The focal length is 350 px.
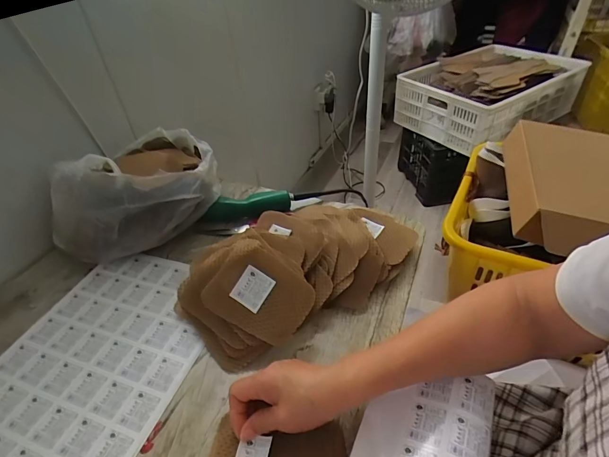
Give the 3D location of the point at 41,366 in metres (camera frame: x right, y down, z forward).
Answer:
(-0.343, 0.181, 0.460)

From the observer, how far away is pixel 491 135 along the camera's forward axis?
4.148ft

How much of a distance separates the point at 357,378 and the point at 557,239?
0.577 m

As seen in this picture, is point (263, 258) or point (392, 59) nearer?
point (263, 258)

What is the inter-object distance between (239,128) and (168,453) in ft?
4.794

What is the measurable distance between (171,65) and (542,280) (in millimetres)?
1404

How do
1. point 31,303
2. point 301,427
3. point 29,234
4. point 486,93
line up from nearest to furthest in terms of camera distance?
point 301,427
point 31,303
point 29,234
point 486,93

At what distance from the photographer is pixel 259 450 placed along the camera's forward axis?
0.350 meters

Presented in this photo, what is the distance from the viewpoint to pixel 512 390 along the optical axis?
0.409 metres

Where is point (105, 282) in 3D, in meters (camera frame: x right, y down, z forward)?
(-0.321, 0.086, 0.567)

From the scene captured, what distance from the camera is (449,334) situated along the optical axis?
0.353 m

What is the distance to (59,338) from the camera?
0.491m

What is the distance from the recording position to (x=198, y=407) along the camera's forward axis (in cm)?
40.3

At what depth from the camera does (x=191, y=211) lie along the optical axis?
1.975 ft

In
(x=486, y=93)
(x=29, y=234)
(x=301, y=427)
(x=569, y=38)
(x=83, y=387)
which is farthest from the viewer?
(x=569, y=38)

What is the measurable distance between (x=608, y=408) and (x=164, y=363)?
0.437 metres

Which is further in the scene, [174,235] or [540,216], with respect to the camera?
[540,216]

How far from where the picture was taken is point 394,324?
464 millimetres

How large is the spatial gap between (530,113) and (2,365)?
164.3 cm

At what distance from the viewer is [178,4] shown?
1100 mm

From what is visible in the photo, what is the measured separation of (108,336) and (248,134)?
1.328 meters

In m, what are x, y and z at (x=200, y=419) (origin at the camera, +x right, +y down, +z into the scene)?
(-0.116, 0.212, 0.392)

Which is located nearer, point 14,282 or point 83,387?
point 83,387
